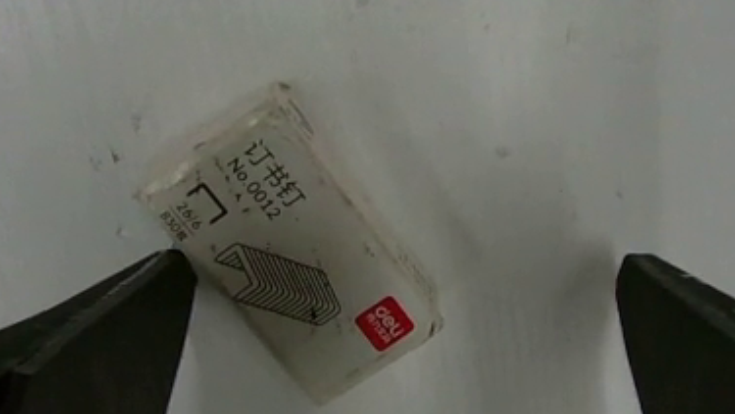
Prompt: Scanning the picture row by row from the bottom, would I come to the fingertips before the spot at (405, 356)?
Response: No.

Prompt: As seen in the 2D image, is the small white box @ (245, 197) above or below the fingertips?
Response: The small white box @ (245, 197) appears above the fingertips in the 2D image.

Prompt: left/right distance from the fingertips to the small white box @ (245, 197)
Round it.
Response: That's 3 centimeters left.

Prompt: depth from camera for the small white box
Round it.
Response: Somewhere near 13 centimeters.

